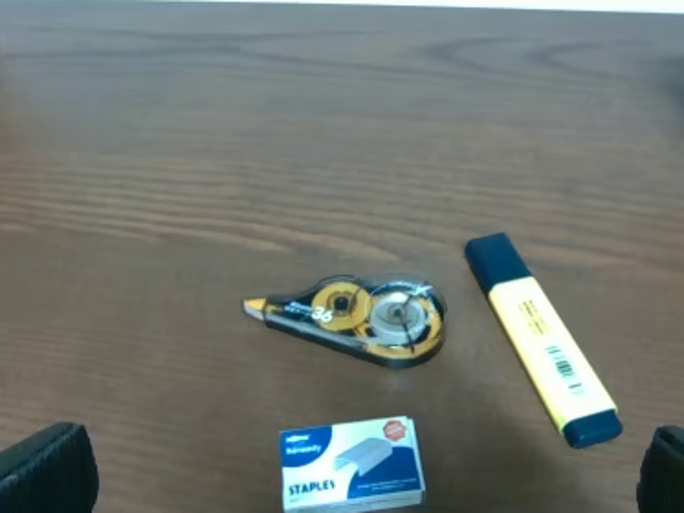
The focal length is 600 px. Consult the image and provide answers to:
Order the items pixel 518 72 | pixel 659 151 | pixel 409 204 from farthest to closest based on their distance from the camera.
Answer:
pixel 518 72, pixel 659 151, pixel 409 204

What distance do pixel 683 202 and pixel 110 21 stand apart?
0.52 meters

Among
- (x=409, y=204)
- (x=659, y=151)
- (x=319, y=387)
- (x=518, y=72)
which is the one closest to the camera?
(x=319, y=387)

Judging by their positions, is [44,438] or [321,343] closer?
[44,438]

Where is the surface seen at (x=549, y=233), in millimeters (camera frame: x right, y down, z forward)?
(117, -13, 332)

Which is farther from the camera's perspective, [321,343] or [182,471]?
[321,343]

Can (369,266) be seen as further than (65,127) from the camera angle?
No

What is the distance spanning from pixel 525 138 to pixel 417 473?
0.26 m

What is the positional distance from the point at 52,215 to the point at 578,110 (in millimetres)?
360

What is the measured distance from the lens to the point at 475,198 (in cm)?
35.7

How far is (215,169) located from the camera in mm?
392

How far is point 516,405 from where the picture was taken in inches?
10.02

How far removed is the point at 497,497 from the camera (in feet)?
0.75

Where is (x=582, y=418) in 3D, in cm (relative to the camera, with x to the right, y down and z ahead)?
(9.6, 6.5, 23.5)

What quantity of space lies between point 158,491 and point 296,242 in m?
0.15

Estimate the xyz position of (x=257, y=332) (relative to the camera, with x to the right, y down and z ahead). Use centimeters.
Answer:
(-4.1, 3.7, 29.2)

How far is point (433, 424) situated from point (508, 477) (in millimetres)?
37

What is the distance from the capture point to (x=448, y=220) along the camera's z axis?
344mm

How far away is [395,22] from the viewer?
1.781ft

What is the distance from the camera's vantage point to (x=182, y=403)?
266 millimetres

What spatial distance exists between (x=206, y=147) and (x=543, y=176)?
0.737 feet

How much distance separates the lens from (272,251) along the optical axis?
33.3 cm

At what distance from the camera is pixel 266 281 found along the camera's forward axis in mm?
317
